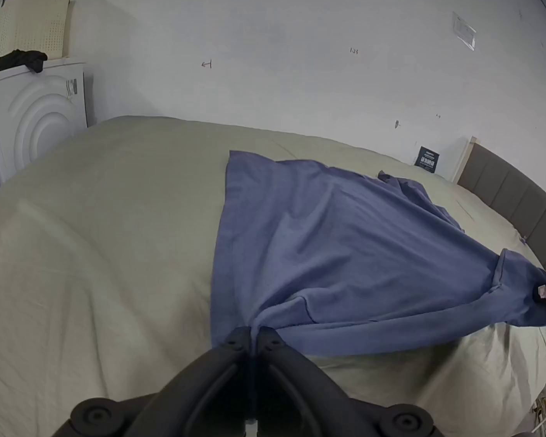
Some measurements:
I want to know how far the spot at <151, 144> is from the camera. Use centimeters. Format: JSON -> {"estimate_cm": 53.5}
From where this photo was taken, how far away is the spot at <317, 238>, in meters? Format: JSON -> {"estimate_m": 0.292}
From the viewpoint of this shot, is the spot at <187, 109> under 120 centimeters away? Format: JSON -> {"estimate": true}
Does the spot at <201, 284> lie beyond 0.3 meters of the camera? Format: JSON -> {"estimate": false}
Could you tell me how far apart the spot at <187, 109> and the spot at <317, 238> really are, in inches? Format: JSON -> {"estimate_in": 37.2}
